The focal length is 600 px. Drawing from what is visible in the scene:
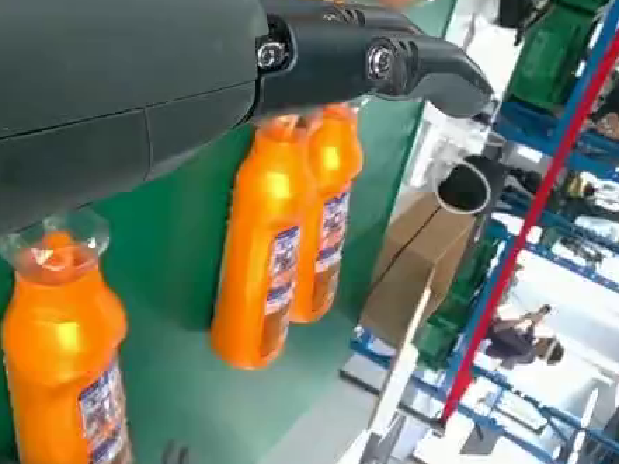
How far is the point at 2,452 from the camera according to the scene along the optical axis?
45.4cm

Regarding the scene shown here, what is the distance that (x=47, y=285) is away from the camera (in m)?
0.354

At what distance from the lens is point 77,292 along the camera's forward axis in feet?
1.207

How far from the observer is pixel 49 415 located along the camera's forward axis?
390 millimetres

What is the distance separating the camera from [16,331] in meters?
0.358

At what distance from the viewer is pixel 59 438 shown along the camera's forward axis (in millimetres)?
401
